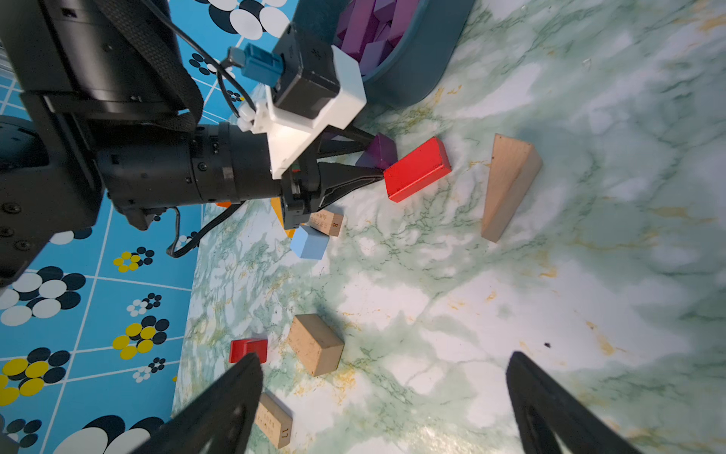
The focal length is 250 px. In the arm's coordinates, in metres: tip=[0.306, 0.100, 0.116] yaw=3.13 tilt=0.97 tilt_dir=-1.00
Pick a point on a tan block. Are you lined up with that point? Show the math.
Tan block: pixel (314, 341)
Where the gripper would land if it went straight down: (478, 339)
Offset right in the image ≈ -0.148 m
Offset up in the image ≈ -0.011 m
Image right, in the arm's axes = (cos(yaw), sin(yaw)) = (cos(3.13), sin(3.13)) = (-1.000, 0.012)
Image up, in the arm's axes = (-sin(yaw), cos(yaw)) = (-0.012, -1.000)
Move = offset right × image right + offset up × image up = -0.148 × (-1.000, 0.012) + (-0.011) × (-0.012, -1.000) = (0.148, 0.009) m
New position = tip + move = (0.306, 0.100) + (0.148, 0.009) = (0.454, 0.109) m
Distance to move = √(0.148² + 0.009²) = 0.148 m
Lined up (within 0.02 m)? 0.148 ≥ 0.02, so no
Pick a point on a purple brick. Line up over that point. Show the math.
Purple brick: pixel (364, 22)
Where the gripper would land if it went straight down: (478, 339)
Offset right in the image ≈ -0.065 m
Offset up in the image ≈ 0.277 m
Image right, in the arm's axes = (cos(yaw), sin(yaw)) = (cos(3.13), sin(3.13)) = (-1.000, 0.012)
Image up, in the arm's axes = (-sin(yaw), cos(yaw)) = (-0.012, -1.000)
Move = offset right × image right + offset up × image up = -0.065 × (-1.000, 0.012) + 0.277 × (-0.012, -1.000) = (0.062, -0.278) m
New position = tip + move = (0.306, 0.100) + (0.062, -0.278) = (0.368, -0.178) m
Distance to move = √(0.062² + (-0.278)²) = 0.285 m
Lined up already (within 0.02 m)? 0.285 ≥ 0.02, so no
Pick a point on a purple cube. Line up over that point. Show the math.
Purple cube: pixel (379, 156)
Where the gripper would land if it went straight down: (478, 339)
Offset right in the image ≈ -0.071 m
Offset up in the image ≈ 0.151 m
Image right, in the arm's axes = (cos(yaw), sin(yaw)) = (cos(3.13), sin(3.13)) = (-1.000, 0.012)
Image up, in the arm's axes = (-sin(yaw), cos(yaw)) = (-0.012, -1.000)
Move = offset right × image right + offset up × image up = -0.071 × (-1.000, 0.012) + 0.151 × (-0.012, -1.000) = (0.069, -0.152) m
New position = tip + move = (0.306, 0.100) + (0.069, -0.152) = (0.375, -0.052) m
Distance to move = √(0.069² + (-0.152)²) = 0.167 m
Lined up already (within 0.02 m)? 0.167 ≥ 0.02, so no
